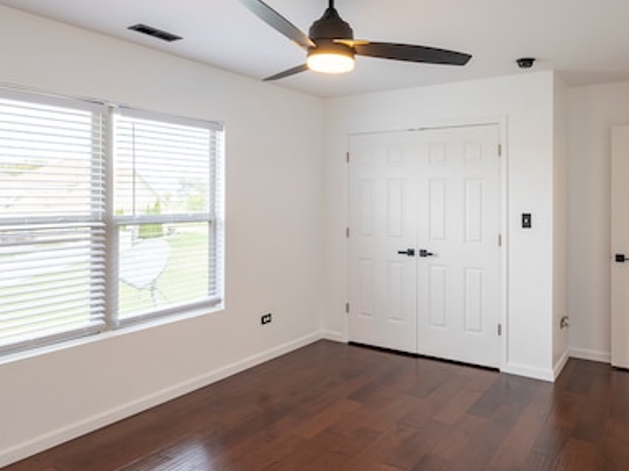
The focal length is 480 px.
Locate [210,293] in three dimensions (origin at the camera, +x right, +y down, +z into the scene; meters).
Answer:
(-0.80, 0.45, 4.16)

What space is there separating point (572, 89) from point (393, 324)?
276 centimetres

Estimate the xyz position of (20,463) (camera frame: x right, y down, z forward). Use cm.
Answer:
(-156, 123, 307)

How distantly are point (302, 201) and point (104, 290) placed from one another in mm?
1964

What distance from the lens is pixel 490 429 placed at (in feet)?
9.88

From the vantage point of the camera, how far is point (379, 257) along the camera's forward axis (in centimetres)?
474

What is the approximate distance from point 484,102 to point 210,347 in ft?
9.88

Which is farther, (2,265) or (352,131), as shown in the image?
(352,131)

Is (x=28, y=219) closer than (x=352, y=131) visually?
Yes

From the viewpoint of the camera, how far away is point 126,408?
3.57 m

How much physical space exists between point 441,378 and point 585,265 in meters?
1.66

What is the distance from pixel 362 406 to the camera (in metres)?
3.49

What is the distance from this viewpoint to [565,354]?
412 cm

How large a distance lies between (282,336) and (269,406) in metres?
1.17

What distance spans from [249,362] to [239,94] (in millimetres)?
2282

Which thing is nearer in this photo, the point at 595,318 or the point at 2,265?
the point at 2,265

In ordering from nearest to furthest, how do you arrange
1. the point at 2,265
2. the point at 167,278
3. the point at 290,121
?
the point at 2,265
the point at 167,278
the point at 290,121

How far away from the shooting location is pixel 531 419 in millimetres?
3085

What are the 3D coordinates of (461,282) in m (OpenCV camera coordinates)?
(1.32, 0.42, 4.22)

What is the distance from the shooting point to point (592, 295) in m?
4.03

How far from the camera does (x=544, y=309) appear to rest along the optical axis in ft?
12.2

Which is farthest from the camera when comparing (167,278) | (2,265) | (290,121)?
(290,121)

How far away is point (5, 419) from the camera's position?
10.0 ft
